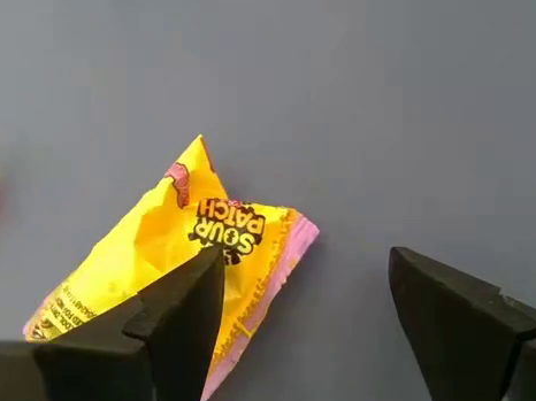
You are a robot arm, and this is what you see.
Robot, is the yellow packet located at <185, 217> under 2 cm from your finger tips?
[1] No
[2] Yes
[1] No
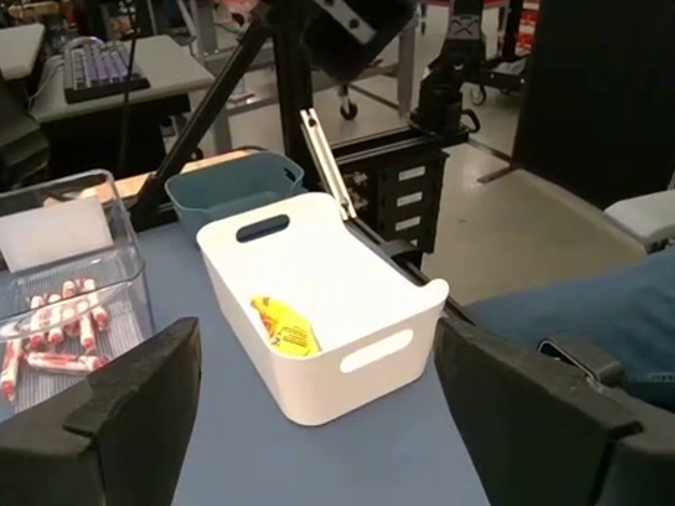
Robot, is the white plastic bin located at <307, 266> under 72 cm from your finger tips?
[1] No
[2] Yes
[2] Yes
